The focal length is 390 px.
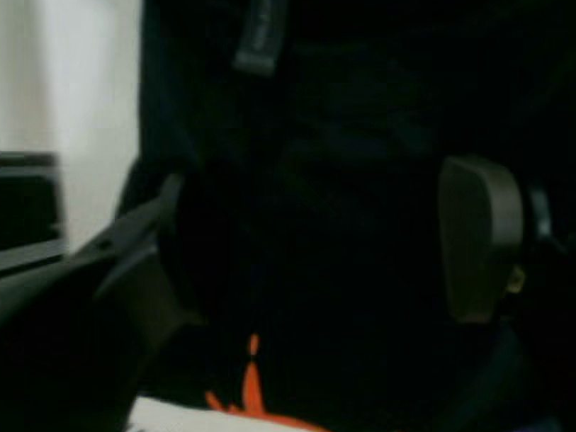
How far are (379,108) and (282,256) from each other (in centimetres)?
6.6

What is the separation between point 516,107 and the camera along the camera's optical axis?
0.11m

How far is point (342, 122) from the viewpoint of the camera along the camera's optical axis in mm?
134

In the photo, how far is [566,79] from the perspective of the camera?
4.26 inches

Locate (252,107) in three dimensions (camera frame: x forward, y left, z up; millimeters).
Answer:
(144, 12, 40)

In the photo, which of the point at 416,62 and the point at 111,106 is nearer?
the point at 416,62

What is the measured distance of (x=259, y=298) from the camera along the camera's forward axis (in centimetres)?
15.7

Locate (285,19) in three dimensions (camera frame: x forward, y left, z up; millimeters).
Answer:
(132, 0, 68)

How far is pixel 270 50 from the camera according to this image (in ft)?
0.44

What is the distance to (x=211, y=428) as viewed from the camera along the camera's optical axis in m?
0.18

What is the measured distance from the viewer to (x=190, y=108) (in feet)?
0.49

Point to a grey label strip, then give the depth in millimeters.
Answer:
[263,10], 132 millimeters

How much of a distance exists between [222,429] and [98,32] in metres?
0.18

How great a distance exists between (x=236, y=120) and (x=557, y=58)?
112mm

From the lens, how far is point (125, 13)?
0.16 m

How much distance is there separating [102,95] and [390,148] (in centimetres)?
12.1
